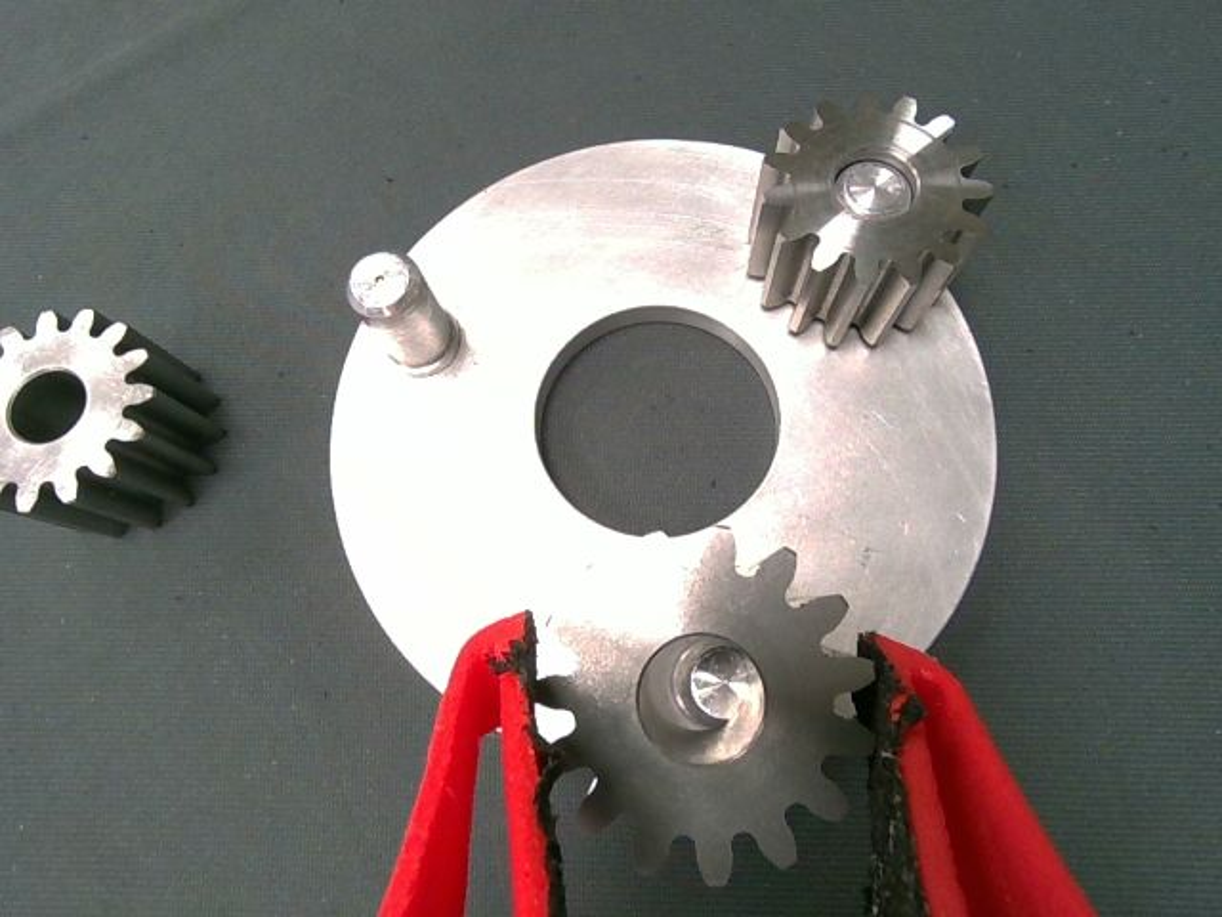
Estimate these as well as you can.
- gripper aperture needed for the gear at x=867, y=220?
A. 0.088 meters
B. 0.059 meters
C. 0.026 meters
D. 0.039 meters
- D.
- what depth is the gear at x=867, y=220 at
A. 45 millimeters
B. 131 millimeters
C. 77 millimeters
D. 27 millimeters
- B.
